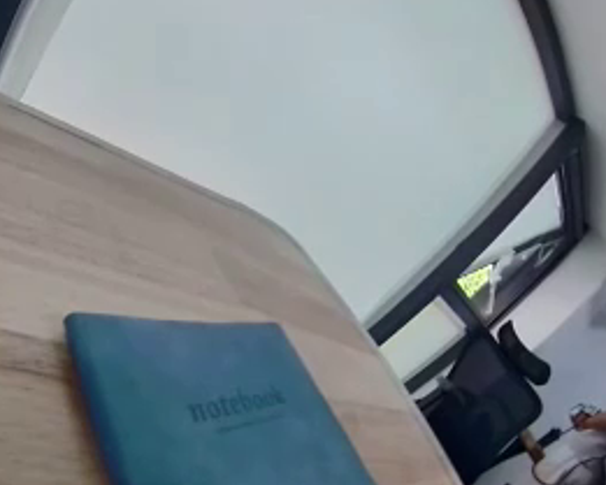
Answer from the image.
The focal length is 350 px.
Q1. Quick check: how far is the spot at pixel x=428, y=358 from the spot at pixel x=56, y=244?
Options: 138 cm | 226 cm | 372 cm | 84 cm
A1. 226 cm

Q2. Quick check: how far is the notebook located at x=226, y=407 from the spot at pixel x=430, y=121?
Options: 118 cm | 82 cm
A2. 118 cm

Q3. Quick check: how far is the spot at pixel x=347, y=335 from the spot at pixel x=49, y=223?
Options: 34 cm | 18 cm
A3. 34 cm

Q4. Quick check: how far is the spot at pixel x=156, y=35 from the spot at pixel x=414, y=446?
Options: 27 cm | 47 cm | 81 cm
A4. 81 cm

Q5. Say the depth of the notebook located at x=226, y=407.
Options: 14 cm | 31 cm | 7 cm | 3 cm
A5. 14 cm

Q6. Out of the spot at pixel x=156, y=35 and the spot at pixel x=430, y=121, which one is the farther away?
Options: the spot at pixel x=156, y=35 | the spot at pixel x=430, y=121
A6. the spot at pixel x=430, y=121

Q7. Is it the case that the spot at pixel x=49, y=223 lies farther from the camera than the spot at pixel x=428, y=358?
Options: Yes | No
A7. No

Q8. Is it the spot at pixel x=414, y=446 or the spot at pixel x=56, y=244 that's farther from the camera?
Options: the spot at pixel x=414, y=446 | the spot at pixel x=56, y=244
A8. the spot at pixel x=414, y=446

